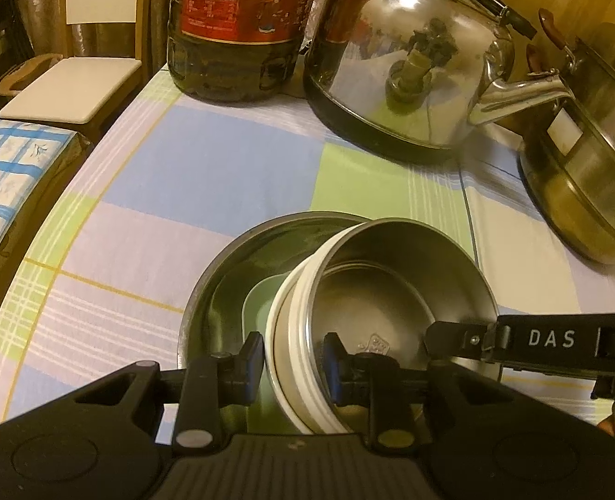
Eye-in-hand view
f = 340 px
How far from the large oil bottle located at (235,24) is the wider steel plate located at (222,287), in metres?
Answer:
0.249 m
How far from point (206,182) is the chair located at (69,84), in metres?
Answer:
1.002 m
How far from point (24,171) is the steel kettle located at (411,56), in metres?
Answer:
0.776 m
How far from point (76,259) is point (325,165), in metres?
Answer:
0.246 m
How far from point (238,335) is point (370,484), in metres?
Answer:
0.172 m
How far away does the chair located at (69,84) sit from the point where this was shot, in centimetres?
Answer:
83.4 cm
